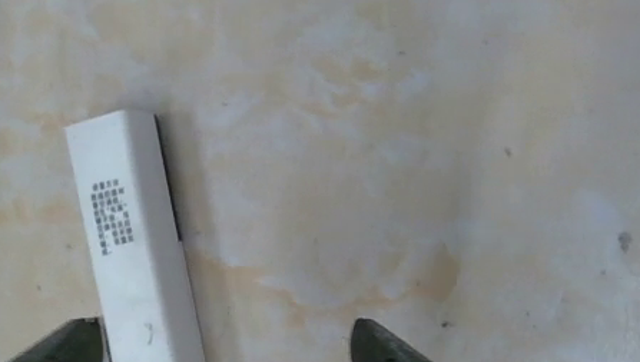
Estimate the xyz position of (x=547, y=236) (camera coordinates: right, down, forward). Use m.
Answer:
(0.072, 0.019, 0.209)

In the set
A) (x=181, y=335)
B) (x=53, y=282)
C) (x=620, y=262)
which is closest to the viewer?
(x=620, y=262)

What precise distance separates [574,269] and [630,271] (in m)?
0.016

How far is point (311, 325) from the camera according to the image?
22.9 centimetres

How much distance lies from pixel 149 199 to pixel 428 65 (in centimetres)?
10.9

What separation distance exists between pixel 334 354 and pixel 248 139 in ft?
0.282

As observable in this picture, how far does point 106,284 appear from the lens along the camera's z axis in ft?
0.728

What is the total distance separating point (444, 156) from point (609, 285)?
0.065m

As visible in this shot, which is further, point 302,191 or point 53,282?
point 53,282

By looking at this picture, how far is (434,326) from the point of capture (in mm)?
217

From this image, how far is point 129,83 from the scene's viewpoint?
0.248 m

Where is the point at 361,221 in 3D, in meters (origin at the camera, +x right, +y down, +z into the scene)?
(0.014, 0.015, 0.224)

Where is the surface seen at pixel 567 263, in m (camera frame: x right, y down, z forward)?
(0.078, 0.027, 0.207)

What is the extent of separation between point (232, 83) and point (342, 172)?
2.13 inches

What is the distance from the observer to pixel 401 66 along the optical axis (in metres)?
0.221

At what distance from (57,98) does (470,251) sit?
177 mm

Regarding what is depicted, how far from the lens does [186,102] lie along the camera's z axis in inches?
9.49

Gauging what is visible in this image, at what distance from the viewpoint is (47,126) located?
25.8cm

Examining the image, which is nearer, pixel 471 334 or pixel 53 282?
pixel 471 334

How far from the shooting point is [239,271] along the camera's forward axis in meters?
0.236

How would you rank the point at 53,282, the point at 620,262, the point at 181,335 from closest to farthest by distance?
the point at 620,262, the point at 181,335, the point at 53,282

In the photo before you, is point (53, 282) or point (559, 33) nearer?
point (559, 33)

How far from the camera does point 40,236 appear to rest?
0.853 feet
